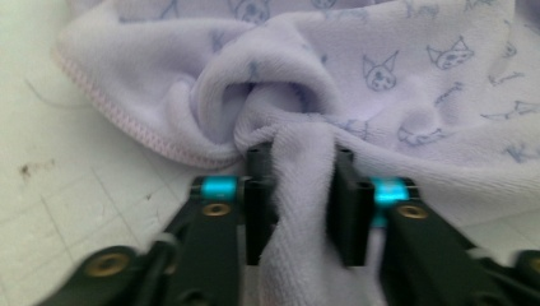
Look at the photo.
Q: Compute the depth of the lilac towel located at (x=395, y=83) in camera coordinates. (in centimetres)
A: 14.9cm
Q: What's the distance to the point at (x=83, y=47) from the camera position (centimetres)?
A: 8.8cm
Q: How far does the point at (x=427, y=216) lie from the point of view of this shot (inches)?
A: 2.7in
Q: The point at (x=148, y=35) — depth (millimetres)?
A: 98mm
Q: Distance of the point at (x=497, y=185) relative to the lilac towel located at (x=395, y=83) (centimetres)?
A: 7.4cm
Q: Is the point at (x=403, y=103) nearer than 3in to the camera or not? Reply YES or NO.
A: NO
